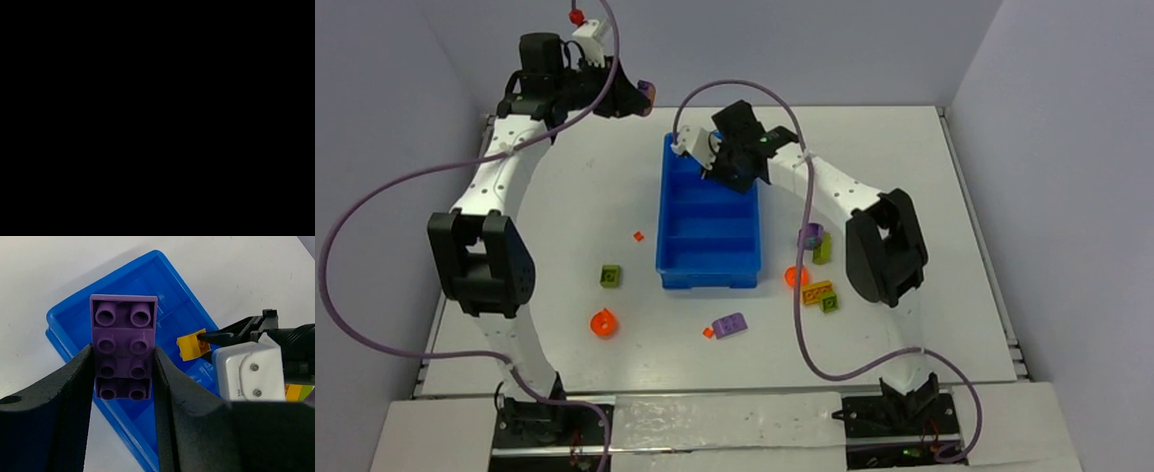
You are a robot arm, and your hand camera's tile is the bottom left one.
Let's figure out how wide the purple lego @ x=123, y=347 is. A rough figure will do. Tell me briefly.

About 3 cm.

